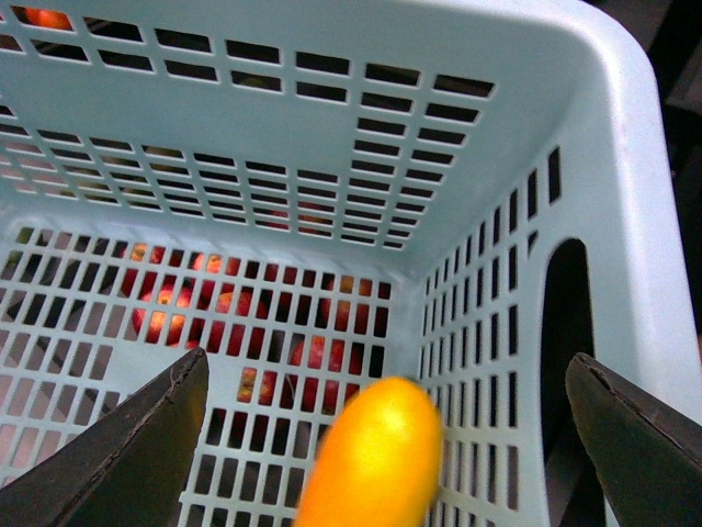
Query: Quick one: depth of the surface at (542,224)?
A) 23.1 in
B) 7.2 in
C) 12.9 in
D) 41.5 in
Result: B
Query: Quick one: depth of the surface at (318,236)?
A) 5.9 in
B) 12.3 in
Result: B
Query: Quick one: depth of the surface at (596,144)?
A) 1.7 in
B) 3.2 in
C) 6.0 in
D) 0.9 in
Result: C
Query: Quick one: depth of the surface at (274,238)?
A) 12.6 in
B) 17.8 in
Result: A
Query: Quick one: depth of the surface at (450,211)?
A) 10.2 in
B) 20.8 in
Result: A
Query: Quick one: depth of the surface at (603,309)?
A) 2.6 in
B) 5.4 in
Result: B
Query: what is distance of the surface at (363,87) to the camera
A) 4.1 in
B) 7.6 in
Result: B
